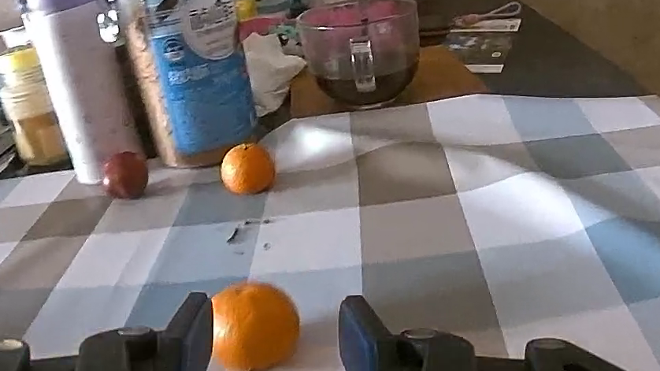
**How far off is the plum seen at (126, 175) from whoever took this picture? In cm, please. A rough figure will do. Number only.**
43

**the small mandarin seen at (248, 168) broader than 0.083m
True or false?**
false

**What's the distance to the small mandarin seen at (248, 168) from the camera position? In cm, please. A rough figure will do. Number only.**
41

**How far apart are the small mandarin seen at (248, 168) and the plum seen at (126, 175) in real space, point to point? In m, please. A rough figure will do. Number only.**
0.10

